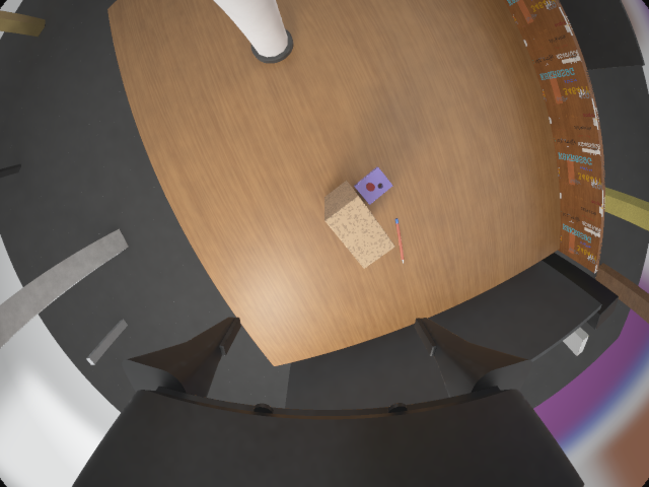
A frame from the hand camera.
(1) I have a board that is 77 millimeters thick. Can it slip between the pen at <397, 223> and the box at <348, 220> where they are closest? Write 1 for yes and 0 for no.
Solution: 0
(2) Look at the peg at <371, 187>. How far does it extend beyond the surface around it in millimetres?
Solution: 14 millimeters.
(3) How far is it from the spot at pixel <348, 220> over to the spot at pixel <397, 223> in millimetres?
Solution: 233 millimeters.
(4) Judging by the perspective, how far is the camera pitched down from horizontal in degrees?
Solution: 69°.
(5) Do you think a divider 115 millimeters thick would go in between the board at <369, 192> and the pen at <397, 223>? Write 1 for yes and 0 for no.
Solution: 0
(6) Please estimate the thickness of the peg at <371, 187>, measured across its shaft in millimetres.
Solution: 17 millimeters.
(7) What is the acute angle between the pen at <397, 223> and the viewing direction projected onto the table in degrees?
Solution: 14°.
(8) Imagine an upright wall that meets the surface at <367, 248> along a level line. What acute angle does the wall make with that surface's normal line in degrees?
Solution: 0°.
